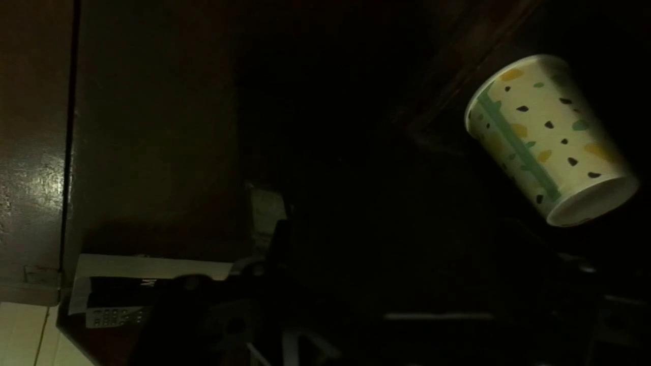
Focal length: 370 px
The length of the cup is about 13 centimetres.
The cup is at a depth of 26 centimetres.
